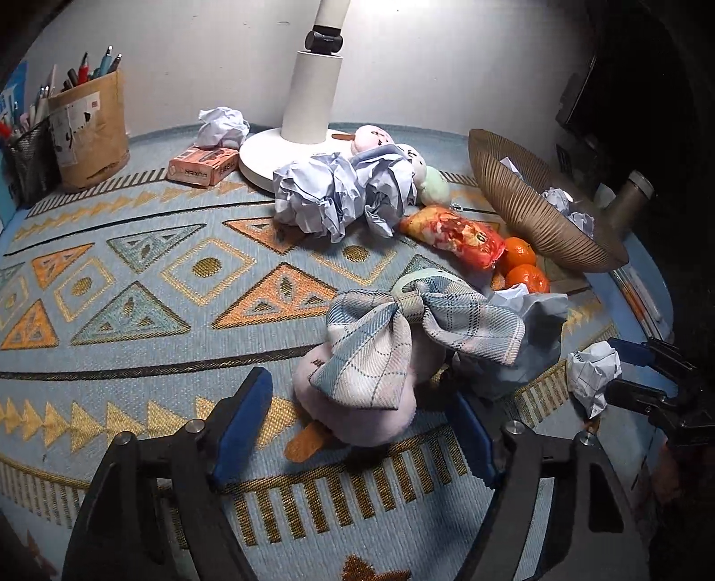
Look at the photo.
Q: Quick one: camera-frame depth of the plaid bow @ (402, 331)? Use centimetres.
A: 8.8 centimetres.
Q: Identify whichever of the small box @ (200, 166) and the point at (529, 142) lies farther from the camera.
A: The point at (529, 142).
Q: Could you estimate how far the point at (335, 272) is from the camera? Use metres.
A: 0.174 metres.
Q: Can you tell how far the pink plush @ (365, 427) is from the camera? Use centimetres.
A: 9.5 centimetres.
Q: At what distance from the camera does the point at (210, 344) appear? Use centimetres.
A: 12.5 centimetres.
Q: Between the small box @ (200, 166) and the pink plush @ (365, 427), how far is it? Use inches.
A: 9.0 inches.
